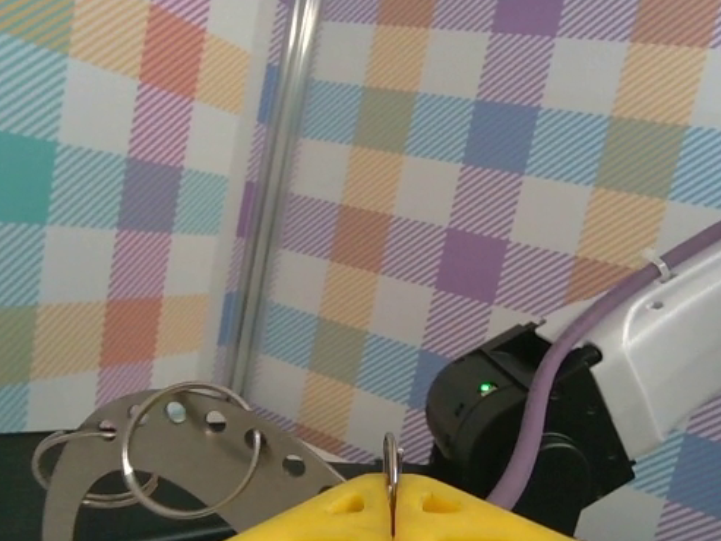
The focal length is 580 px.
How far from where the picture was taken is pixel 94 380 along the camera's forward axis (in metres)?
0.725

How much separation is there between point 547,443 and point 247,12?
0.773 meters

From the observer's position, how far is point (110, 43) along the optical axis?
64.8 cm

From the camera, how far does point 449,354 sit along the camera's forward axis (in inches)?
31.49

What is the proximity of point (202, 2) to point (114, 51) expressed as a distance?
151 millimetres

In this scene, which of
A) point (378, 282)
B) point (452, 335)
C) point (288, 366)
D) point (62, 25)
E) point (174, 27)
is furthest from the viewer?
point (288, 366)

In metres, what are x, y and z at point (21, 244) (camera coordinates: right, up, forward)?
(-0.351, 0.026, 0.609)

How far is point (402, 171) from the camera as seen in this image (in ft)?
2.731

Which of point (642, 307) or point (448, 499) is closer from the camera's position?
point (448, 499)

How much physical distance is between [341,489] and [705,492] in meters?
0.732

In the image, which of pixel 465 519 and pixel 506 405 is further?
pixel 506 405

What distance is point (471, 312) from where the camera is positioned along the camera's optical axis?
78.5cm

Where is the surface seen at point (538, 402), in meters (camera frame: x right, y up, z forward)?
(0.067, -0.049, 0.209)

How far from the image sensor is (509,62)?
75.7cm

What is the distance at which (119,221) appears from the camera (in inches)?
27.89

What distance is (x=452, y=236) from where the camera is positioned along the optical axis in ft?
2.617

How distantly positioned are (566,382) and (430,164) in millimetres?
625
